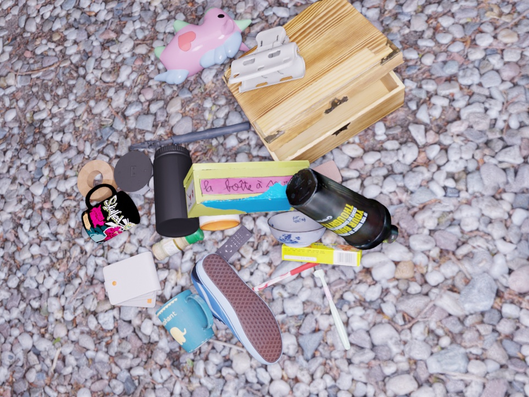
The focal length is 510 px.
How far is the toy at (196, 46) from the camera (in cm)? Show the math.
Edge pixels: (160, 62), (249, 19)
True span across the view ≈ 21.8 cm
Span in pixels = √((249 - 160)² + (62 - 19)²) = 99 px
Distance from the camera = focal length · true span / span in pixels = 510 · 21.8 / 99 = 112.3 cm
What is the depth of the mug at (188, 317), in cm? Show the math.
Edge pixels: (171, 298), (205, 342)
True span across the view ≈ 10.9 cm
Span in pixels = √((205 - 171)² + (342 - 298)²) = 56 px
Distance from the camera = focal length · true span / span in pixels = 510 · 10.9 / 56 = 99.3 cm
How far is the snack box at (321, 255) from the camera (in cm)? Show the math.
Edge pixels: (281, 250), (361, 256)
True span across the view ≈ 15.3 cm
Span in pixels = √((361 - 281)² + (256 - 250)²) = 80 px
Distance from the camera = focal length · true span / span in pixels = 510 · 15.3 / 80 = 97.5 cm
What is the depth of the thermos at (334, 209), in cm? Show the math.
Edge pixels: (287, 184), (395, 238)
True span across the view ≈ 21.3 cm
Span in pixels = √((395 - 287)² + (238 - 184)²) = 121 px
Distance from the camera = focal length · true span / span in pixels = 510 · 21.3 / 121 = 89.8 cm
